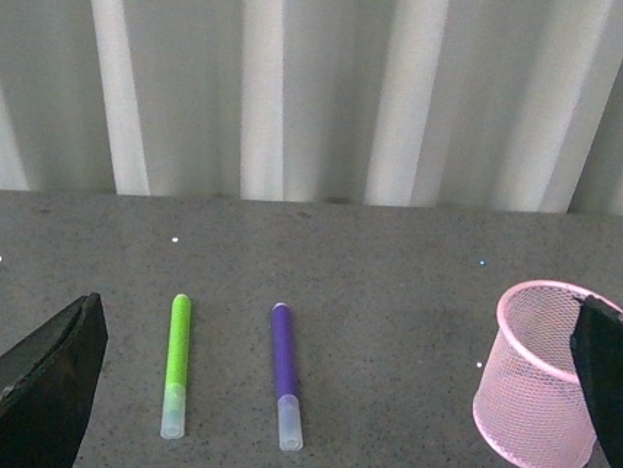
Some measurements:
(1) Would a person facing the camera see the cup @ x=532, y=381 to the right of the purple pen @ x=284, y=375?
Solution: No.
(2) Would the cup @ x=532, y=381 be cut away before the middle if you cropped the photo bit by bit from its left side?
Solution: No.
